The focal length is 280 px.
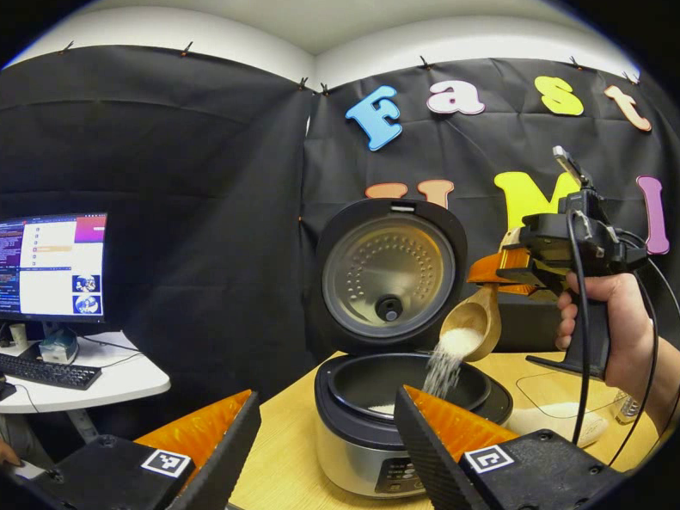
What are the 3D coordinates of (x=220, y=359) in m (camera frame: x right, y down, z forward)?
(-0.419, 0.407, 0.829)

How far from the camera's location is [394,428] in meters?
0.18

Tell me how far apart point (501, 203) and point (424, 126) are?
419 mm

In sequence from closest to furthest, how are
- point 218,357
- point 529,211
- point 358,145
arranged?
point 529,211 < point 218,357 < point 358,145

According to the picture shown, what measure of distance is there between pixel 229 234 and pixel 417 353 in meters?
0.78

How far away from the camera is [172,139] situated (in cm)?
71.5

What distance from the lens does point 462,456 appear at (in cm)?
5.8

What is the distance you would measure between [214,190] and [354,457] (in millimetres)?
937

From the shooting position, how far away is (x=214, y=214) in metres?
0.87

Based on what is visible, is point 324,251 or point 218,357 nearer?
point 324,251

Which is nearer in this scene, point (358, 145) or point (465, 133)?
point (465, 133)

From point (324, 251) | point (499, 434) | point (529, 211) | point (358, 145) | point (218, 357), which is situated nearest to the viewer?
point (499, 434)

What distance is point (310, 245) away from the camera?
1.03m

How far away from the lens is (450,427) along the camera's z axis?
85 mm

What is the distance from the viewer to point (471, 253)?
74.7cm

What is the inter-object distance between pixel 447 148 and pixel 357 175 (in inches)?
13.88

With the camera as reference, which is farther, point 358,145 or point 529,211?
point 358,145

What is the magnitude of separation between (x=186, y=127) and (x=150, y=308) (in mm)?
705

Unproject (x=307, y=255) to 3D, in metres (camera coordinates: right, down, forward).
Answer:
(-0.124, -0.001, 1.034)

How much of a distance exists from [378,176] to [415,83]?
0.51 metres

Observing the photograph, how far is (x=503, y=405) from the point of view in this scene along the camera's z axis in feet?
0.61

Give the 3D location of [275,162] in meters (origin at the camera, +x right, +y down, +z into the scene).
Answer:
(-0.249, -0.422, 1.009)

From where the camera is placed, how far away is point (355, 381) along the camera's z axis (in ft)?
0.97
